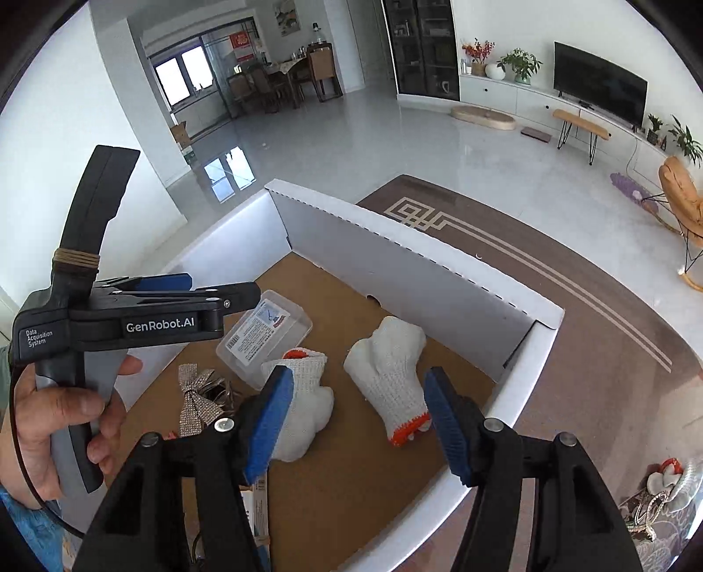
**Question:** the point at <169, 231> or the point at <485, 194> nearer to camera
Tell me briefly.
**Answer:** That's the point at <485, 194>.

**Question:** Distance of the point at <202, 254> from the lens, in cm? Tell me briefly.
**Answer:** The point at <202, 254> sits about 25 cm away.

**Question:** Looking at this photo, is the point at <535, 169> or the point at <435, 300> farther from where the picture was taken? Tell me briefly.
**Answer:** Farther: the point at <535, 169>

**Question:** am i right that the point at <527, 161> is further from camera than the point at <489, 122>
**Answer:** No.

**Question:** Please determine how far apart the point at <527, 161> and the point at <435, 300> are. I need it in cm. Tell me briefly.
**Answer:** I'd say 187 cm.

